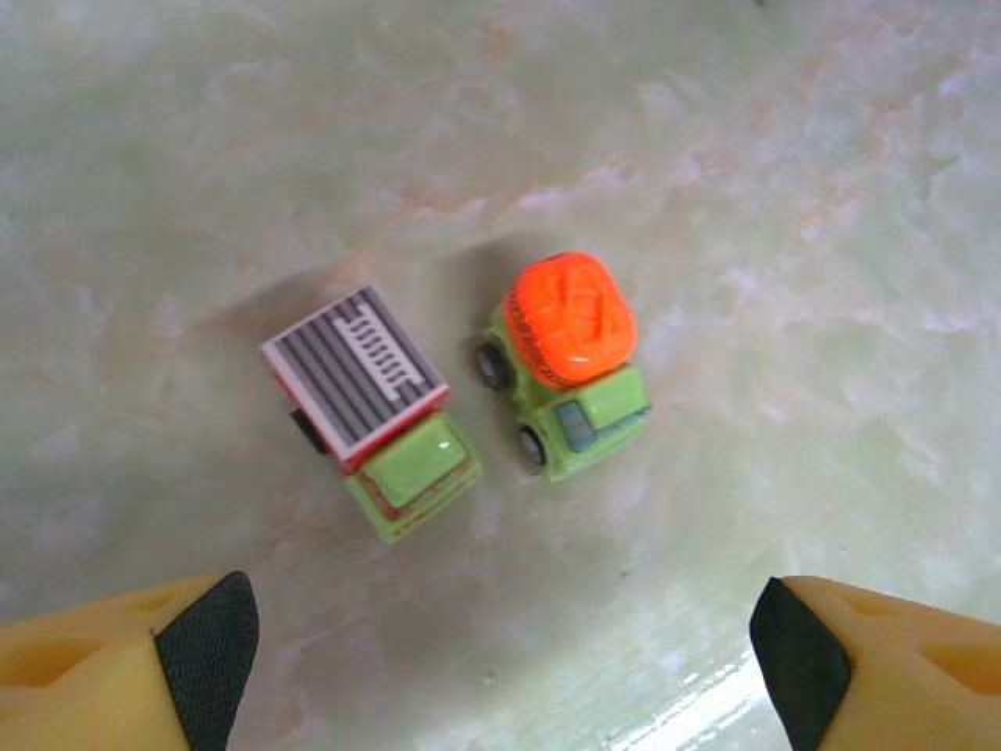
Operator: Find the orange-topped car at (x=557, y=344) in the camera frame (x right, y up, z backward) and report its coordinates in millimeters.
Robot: (13, 7, -136)
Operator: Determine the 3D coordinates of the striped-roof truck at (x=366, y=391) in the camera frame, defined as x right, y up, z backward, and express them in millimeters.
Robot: (-27, -3, -123)
